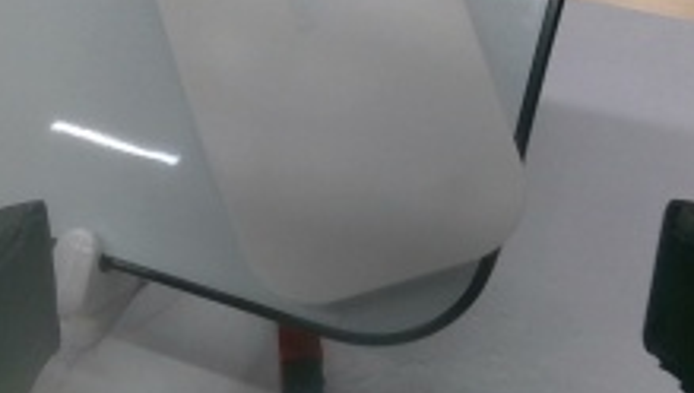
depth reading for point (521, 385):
19.5 centimetres
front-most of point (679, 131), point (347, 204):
point (347, 204)
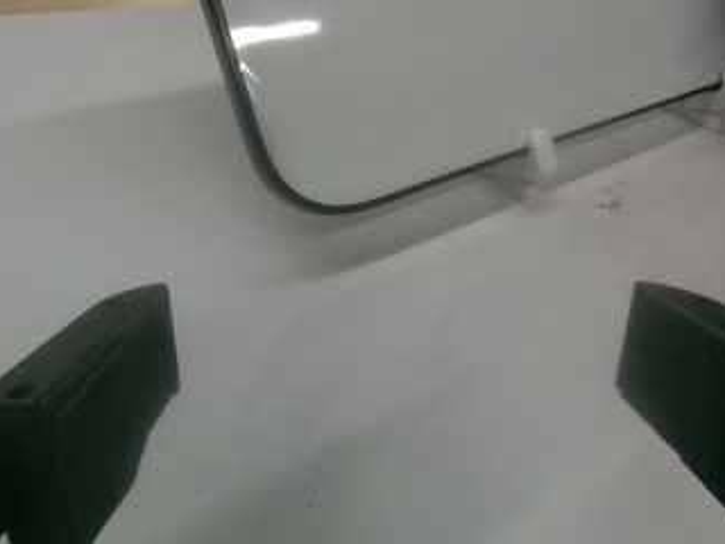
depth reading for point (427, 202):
24.3 centimetres
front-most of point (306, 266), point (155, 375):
point (155, 375)
